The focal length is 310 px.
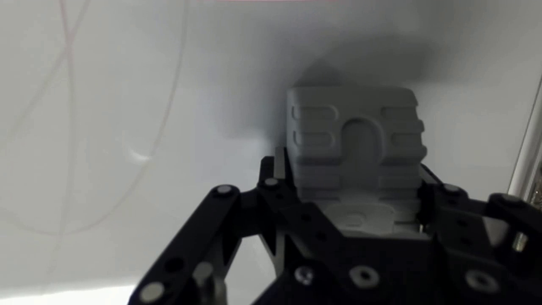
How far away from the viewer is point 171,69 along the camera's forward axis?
0.501 feet

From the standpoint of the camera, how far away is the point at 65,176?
170 mm

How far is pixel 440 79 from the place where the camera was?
181mm

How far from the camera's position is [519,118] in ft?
0.666

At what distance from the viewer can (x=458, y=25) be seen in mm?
167

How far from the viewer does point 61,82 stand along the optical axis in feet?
0.479

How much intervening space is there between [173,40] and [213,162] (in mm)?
70

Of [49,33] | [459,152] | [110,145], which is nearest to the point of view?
[49,33]

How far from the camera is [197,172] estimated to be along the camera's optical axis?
0.601 feet

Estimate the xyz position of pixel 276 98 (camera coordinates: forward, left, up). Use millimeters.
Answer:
(170, -3, 31)

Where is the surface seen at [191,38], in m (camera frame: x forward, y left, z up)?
(0.148, 0.038, 0.055)

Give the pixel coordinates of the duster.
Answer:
(360,144)

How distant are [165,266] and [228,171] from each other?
0.101 m

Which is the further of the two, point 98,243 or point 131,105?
point 98,243

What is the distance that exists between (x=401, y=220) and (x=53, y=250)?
20.4 cm

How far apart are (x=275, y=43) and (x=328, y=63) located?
0.031m

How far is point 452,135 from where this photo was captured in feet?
0.663

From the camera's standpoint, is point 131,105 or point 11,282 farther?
point 11,282
